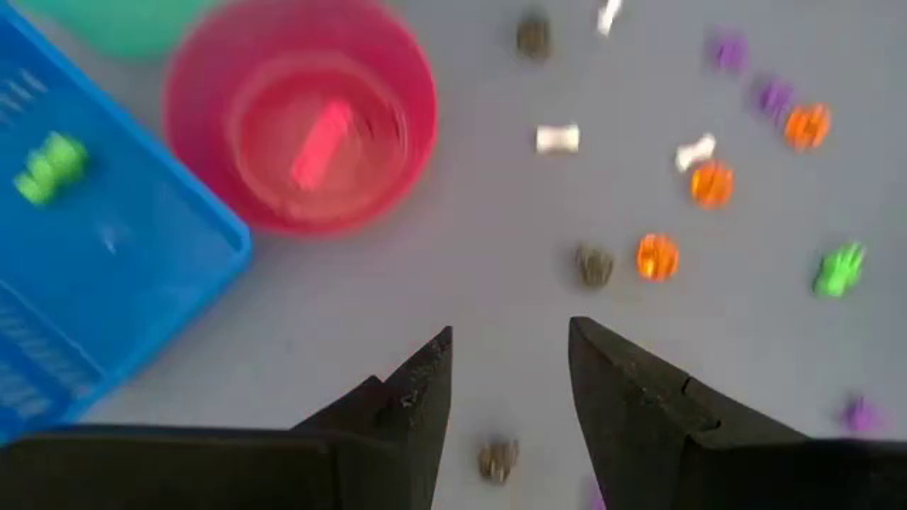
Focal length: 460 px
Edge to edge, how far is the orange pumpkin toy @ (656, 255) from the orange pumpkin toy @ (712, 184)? 28 mm
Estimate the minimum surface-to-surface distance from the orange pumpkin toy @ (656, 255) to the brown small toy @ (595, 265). 15 mm
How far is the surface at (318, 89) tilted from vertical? 87°
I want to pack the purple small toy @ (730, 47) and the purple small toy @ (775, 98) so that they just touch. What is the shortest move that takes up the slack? 18 mm
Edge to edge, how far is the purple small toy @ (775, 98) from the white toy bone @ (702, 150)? 41 mm
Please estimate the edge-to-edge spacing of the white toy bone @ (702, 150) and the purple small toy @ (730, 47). 44 mm
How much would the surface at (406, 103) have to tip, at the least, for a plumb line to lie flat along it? 22°
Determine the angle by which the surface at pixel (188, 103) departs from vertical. 13°
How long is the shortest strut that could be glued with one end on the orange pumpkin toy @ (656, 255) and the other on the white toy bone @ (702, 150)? 41 mm
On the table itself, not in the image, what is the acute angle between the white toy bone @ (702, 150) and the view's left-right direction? 29°
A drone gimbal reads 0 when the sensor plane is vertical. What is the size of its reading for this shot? 79°
